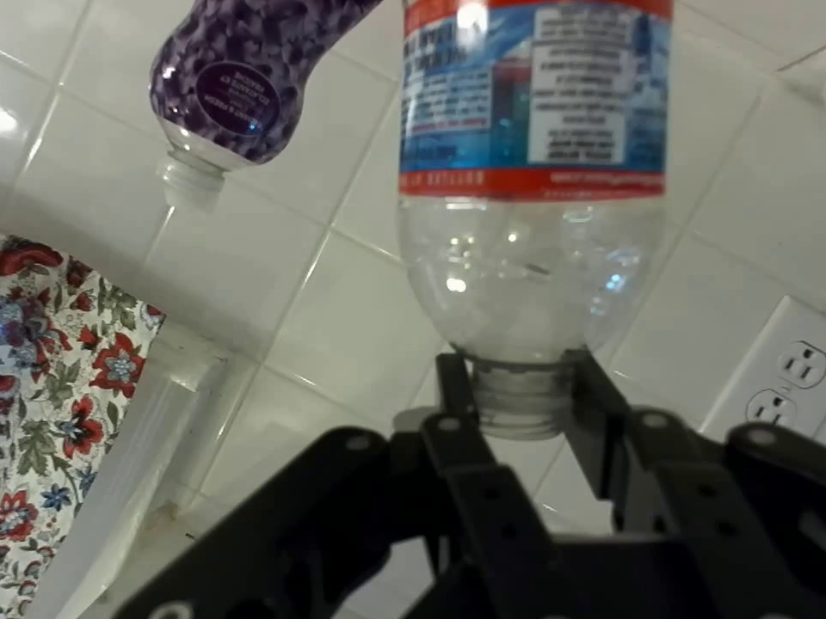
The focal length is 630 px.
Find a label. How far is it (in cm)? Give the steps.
Location: (533, 84)
Edges: (402, 100), (667, 100)
Size in pixels = 667 − 402 = 265 px
True size ≈ 5.8 cm
Distance = focal length × true size / size in pixels = 630 × 5.8 / 265 = 13.8 cm
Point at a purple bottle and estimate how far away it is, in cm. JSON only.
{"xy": [243, 50], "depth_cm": 26.5}
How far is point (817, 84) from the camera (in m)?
0.39
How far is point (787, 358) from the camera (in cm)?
42.5
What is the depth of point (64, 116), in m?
0.45
